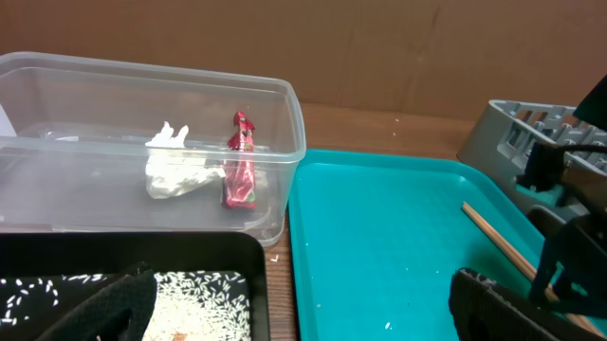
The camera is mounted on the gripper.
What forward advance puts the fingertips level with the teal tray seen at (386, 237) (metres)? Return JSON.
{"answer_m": 0.203}
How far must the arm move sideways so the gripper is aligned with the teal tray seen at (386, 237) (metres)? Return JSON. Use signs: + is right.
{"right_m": 0.091}
